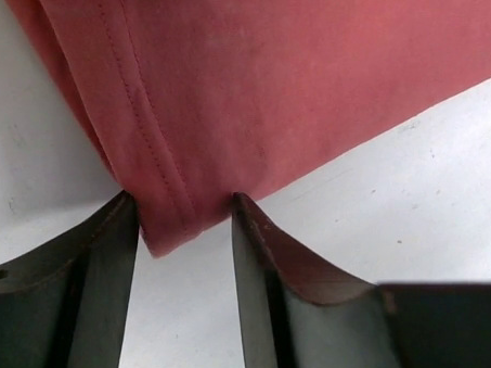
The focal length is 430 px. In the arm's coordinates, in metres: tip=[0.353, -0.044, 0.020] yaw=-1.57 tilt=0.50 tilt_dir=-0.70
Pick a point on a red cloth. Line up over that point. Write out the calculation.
Red cloth: at (229, 34)
Where the gripper would land: (185, 200)
Offset right in the picture ≈ 0.017 m
Offset up in the picture ≈ 0.056 m
Picture right, in the arm's axes = (cos(yaw), sin(yaw)) = (cos(-1.57), sin(-1.57)) = (0.001, -1.000)
Picture up, in the arm's axes = (-sin(yaw), cos(yaw)) = (1.000, 0.001)
Move = offset right × picture right + offset up × picture up = 0.017 × (0.001, -1.000) + 0.056 × (1.000, 0.001) = (0.056, -0.017) m
Goal = tip + move = (0.353, -0.044) + (0.056, -0.017) = (0.409, -0.061) m
Length of the move = √(0.056² + (-0.017)²) = 0.059 m
Lined up before moving (within 0.02 m)? 0.059 ≥ 0.02, so no
